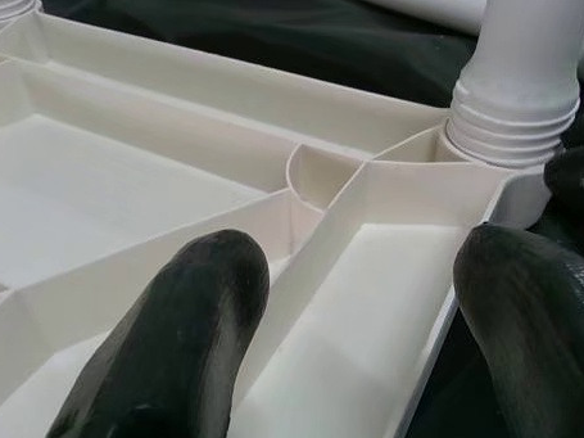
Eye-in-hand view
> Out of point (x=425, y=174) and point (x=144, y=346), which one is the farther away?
point (x=425, y=174)
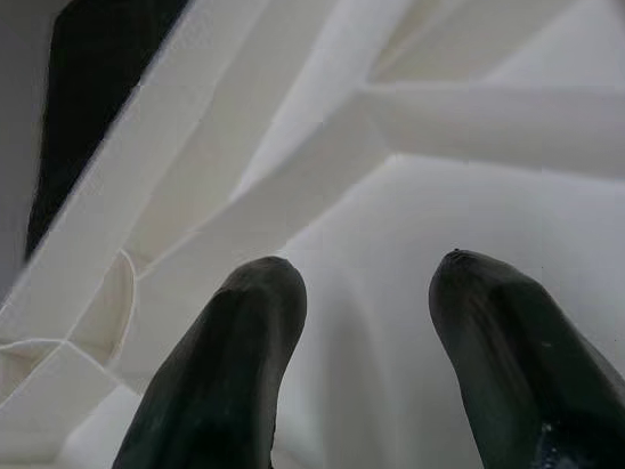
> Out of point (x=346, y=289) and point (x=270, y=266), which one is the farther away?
point (x=346, y=289)
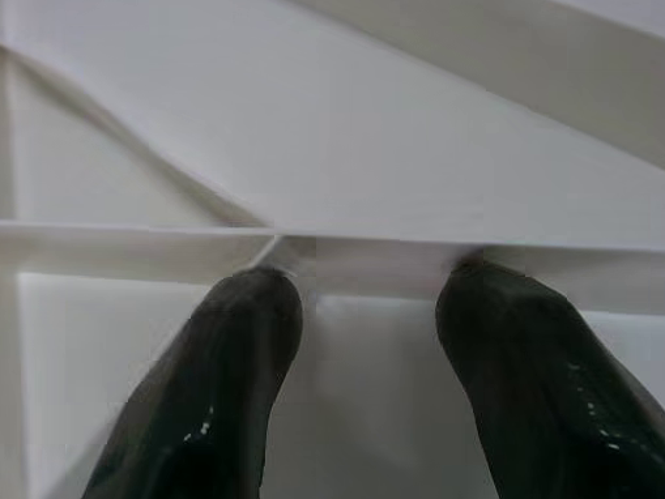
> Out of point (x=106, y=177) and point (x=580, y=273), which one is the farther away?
point (x=106, y=177)
